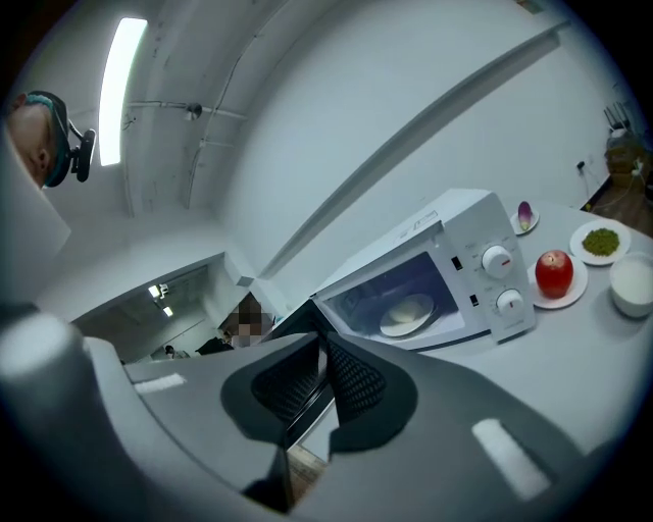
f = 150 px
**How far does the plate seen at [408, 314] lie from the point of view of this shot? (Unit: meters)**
In camera coordinates, the plate seen at [408, 314] has a depth of 0.34 m.

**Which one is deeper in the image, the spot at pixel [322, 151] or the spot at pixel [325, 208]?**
In this photo, of the spot at pixel [325, 208] and the spot at pixel [322, 151], the more distant one is the spot at pixel [325, 208].

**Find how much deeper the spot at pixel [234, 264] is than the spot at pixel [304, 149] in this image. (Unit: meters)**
The depth of the spot at pixel [234, 264] exceeds that of the spot at pixel [304, 149] by 0.96 m.

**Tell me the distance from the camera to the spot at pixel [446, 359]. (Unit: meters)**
From where the picture was taken, the spot at pixel [446, 359] is about 0.23 m away.

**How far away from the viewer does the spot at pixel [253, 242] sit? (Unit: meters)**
The camera depth at the spot at pixel [253, 242] is 2.06 m.

